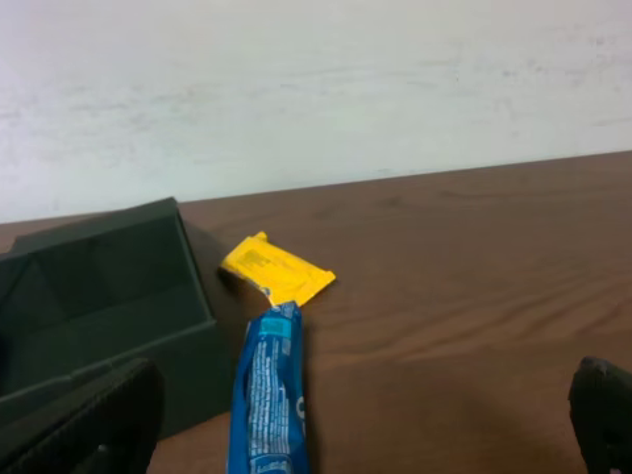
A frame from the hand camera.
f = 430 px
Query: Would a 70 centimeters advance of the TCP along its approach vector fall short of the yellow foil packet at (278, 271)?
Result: No.
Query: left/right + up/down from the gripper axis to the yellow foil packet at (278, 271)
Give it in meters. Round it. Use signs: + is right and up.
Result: (-0.08, -0.13)
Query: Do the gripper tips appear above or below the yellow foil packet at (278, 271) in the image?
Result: Below.
